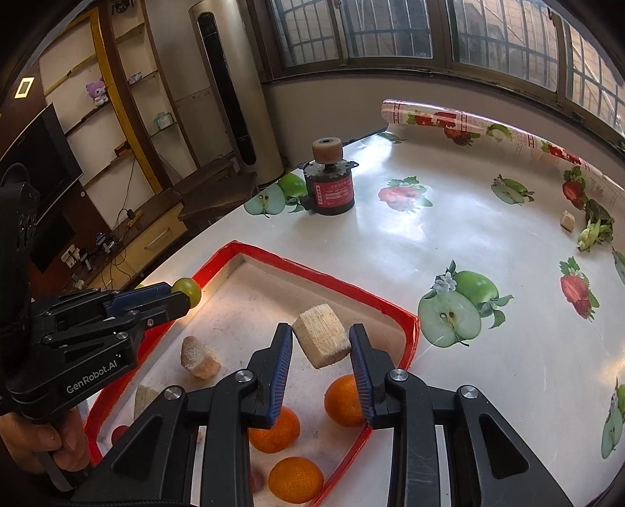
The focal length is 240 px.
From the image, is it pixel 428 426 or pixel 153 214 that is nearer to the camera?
pixel 428 426

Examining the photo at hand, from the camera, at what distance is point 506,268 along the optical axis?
196mm

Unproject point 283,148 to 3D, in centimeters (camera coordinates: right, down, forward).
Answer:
(-31.3, -107.3, 195.0)

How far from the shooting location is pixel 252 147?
5.363 ft

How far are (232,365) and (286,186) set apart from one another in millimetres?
243

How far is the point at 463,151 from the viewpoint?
35.6 cm

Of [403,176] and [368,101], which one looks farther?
[368,101]

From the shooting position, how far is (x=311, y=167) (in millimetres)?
280

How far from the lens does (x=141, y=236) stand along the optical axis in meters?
1.300

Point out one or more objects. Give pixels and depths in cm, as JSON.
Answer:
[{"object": "pale chunk", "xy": [322, 340], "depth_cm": 10.8}]

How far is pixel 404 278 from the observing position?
0.706ft

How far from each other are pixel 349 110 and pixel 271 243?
1405 mm

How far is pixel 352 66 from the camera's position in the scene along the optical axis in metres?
1.078

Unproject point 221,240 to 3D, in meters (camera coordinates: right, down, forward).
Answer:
(-0.121, -0.036, 0.282)

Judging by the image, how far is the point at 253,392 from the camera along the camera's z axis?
0.237 feet

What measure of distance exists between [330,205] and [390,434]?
247 mm

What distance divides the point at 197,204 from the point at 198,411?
46.37 inches

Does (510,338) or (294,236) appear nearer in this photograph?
(510,338)
